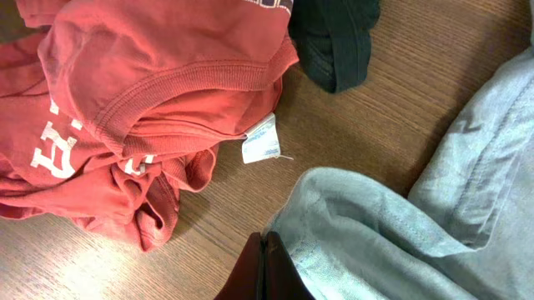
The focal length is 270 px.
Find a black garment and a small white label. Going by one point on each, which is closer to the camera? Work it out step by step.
Black garment: at (330, 23), depth: about 19.8 cm
Small white label: at (260, 144), depth: about 22.6 cm
Comparison: 19.8 < 22.6
Closer: black garment
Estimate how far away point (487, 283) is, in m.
0.20
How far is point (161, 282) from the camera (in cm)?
24.1
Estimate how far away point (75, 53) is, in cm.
16.9
